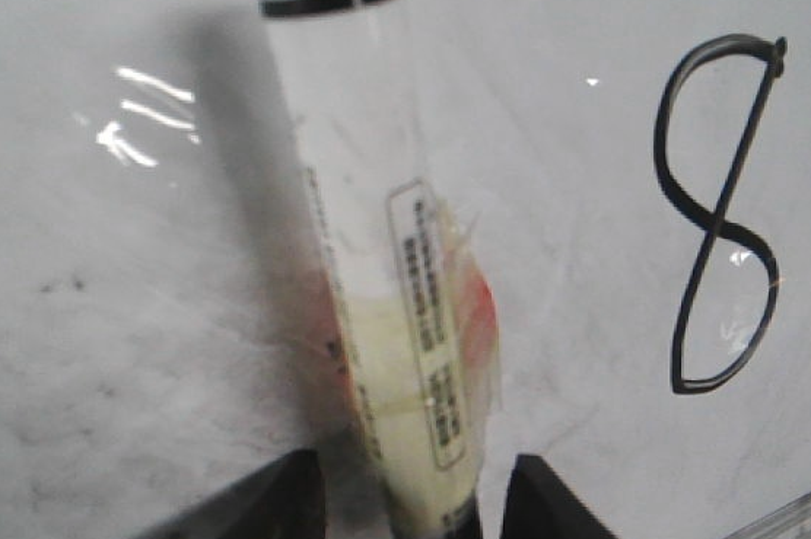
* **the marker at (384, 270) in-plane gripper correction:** Left by 0.003 metres, up by 0.043 metres.
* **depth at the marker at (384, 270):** 0.090 metres.
